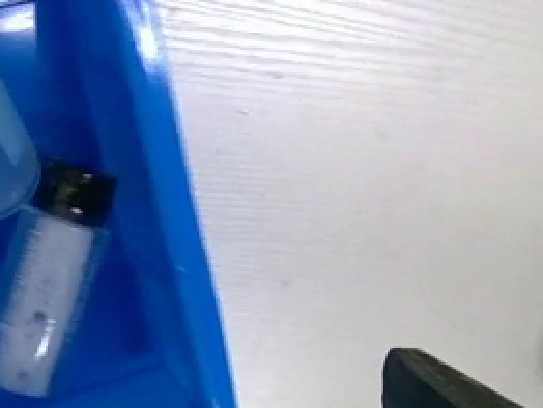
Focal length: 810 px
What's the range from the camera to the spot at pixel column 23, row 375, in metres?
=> 0.297
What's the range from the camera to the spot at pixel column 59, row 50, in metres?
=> 0.317
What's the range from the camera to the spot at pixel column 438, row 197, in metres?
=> 0.397
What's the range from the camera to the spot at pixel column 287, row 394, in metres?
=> 0.387
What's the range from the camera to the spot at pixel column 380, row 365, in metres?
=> 0.403
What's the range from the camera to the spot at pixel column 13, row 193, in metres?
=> 0.278
